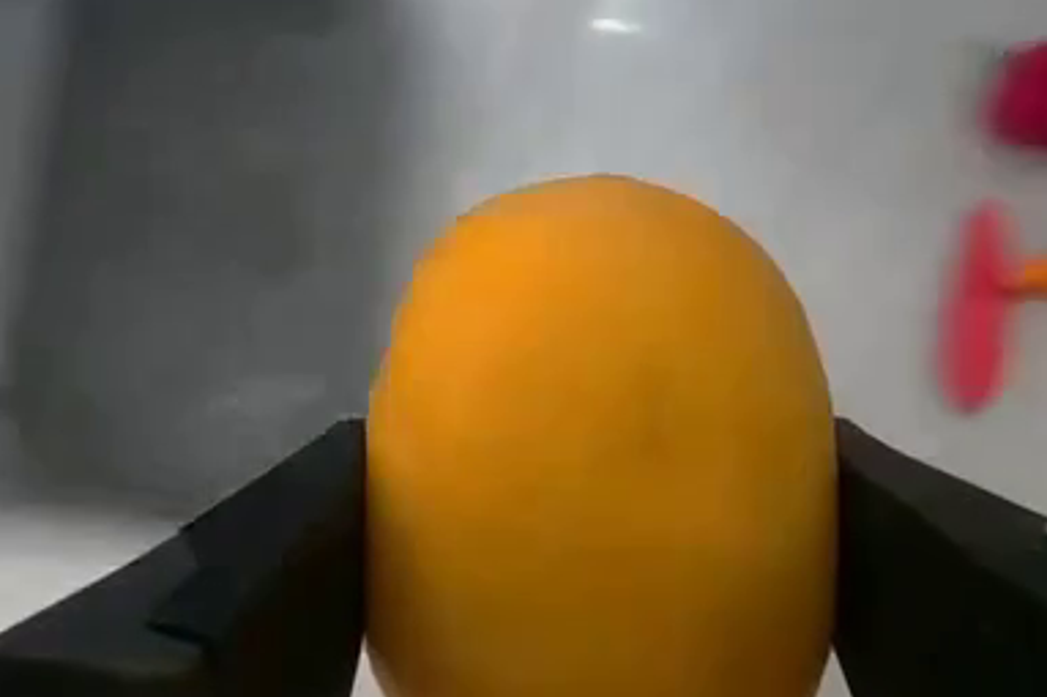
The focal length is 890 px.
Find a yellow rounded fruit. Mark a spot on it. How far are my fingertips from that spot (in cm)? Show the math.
Where the fingertips would meet: at (589, 478), depth ≈ 11.0 cm
Yellow rounded fruit: at (600, 425), depth ≈ 8.5 cm
Ahead = object depth − fingertip depth = 8.5 − 11.0 = -2.5 cm
Right of the fingertips ≈ -0.1 cm
Down from the fingertips ≈ -0.9 cm
Total distance = √(ahead² + right² + down²) = √((-2.5)² + (-0.1)² + (-0.9)²) = 2.7 cm
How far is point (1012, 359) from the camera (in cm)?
25.0
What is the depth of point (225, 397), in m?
0.274
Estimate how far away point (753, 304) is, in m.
0.096
